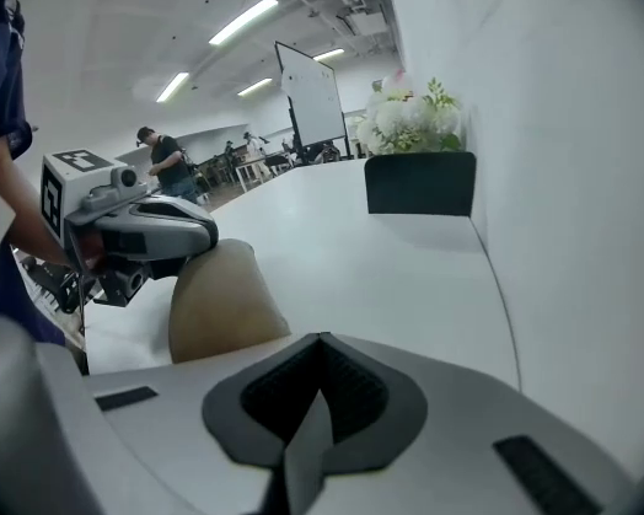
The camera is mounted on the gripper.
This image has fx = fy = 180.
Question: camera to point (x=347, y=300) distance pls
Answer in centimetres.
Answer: 15.4 centimetres.

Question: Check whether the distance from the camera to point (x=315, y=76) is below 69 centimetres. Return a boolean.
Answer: False

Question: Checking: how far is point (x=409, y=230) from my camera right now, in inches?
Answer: 8.4 inches.

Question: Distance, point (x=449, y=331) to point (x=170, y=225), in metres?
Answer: 0.213 metres.

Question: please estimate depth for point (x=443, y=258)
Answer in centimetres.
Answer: 16.3 centimetres.

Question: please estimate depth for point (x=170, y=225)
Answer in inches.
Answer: 4.5 inches.

